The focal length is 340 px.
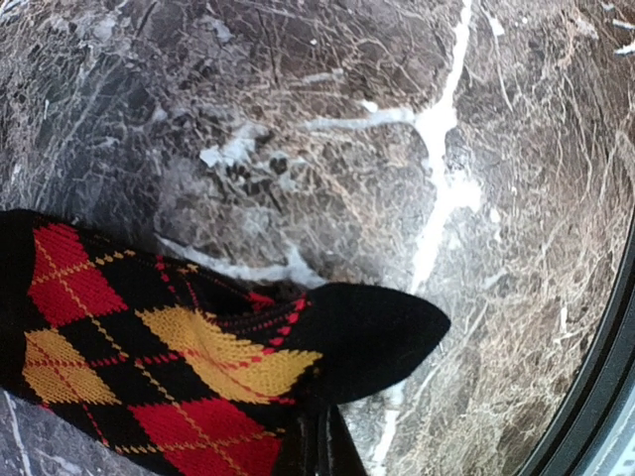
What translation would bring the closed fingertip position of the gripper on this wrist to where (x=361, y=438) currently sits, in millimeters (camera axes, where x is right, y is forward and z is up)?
(17, 20, -22)

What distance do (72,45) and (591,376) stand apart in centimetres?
27.2

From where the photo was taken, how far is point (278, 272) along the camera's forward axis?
0.350ft

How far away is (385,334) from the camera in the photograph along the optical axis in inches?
3.50

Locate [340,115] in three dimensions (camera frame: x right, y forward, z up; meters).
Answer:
(0.010, 0.105, 0.040)

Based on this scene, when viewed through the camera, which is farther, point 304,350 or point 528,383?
point 528,383

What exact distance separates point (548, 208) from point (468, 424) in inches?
3.55

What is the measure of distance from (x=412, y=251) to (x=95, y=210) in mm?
110

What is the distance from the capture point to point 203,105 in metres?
0.104

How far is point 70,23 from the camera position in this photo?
3.93 inches

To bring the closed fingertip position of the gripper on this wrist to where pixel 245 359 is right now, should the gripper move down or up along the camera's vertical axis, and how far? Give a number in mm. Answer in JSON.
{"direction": "up", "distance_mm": 20}

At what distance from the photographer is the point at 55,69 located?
0.330 feet

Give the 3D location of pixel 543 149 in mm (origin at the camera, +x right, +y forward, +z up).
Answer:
(91, 108, 35)

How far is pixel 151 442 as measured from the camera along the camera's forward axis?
0.319 feet

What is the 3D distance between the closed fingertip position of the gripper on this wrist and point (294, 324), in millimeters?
31

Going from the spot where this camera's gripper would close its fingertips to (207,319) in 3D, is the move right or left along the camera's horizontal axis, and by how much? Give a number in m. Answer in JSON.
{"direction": "left", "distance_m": 0.030}

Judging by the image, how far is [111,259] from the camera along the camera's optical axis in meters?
0.095

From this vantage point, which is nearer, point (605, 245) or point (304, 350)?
point (304, 350)

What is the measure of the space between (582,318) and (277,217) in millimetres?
135

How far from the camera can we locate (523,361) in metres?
0.111

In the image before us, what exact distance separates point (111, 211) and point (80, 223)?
1.4 cm

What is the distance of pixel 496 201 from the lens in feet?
0.354

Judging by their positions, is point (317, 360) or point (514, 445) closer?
point (317, 360)

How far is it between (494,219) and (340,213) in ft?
0.182

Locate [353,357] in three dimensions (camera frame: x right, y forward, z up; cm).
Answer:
(1.2, 8.9, -3.2)
